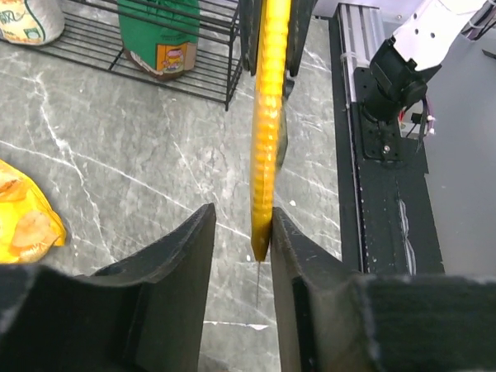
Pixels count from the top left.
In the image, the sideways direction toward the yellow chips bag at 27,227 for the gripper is left.
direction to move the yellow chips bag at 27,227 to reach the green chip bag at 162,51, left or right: right
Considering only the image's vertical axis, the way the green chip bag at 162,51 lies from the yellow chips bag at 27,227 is up.
